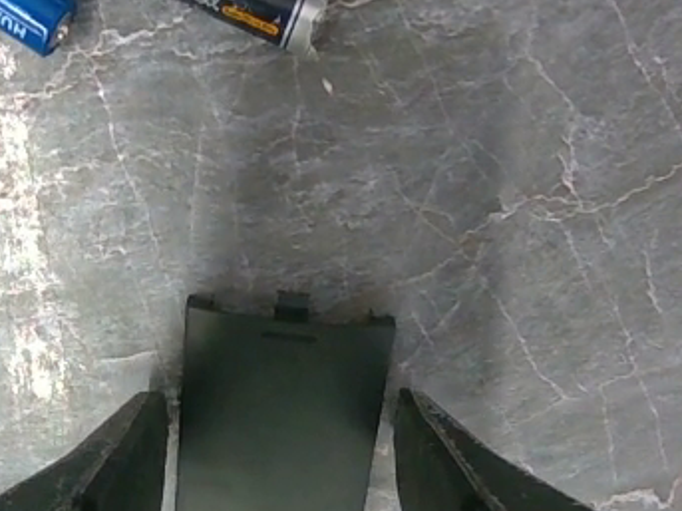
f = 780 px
Camera-to-spot at (245,502) range? In centimetres, please. Roughly is fine. Number only.
Answer:
15
Camera-to-spot at (424,496) range? In centimetres, please. Roughly is fine. Number only.
Answer:
11
Camera-to-spot at (221,424) range? In centimetres, please. Roughly is fine. Number only.
Answer:
14
Camera-to-spot at (553,285) range? In centimetres, please. Roughly is fine. Number only.
Answer:
14
Camera-to-spot at (402,456) range? In centimetres, please. Roughly is fine. Number only.
Answer:
13
Camera-to-spot at (382,488) range? In centimetres, please. Roughly is fine. Number only.
Answer:
16
Depth to the spot at (362,158), please. In centimetres, please. Roughly is fine. Number only.
Answer:
14
how far the spot at (221,424) from the spot at (382,488)
In centimetres, please. Roughly is fine. Number only.
Answer:
4
